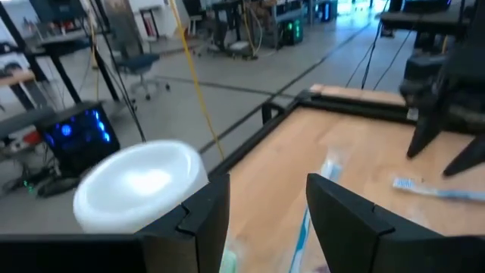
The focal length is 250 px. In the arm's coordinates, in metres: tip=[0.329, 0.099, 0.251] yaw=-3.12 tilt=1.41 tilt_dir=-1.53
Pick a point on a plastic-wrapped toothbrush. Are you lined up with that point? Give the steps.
Plastic-wrapped toothbrush: pixel (405, 184)
Going straight down, the gripper lands: below the image
Offset right in the image ~ 0.246 m
Offset up in the image ~ 0.248 m
Image right, in the arm's axes = (cos(yaw), sin(yaw)) = (cos(-3.12), sin(-3.12)) = (-1.000, -0.022)
Image up, in the arm's axes = (-sin(yaw), cos(yaw)) = (0.022, -1.000)
Move = offset right * image right + offset up * image up = 0.246 * (-1.000, -0.022) + 0.248 * (0.022, -1.000) = (-0.241, -0.253) m
New position = tip + move = (0.329, 0.099) + (-0.241, -0.253) = (0.088, -0.154) m
Distance to move = sqrt((-0.241)**2 + (-0.253)**2) = 0.349 m
Lined up (within 0.02 m)? 0.349 >= 0.02, so no
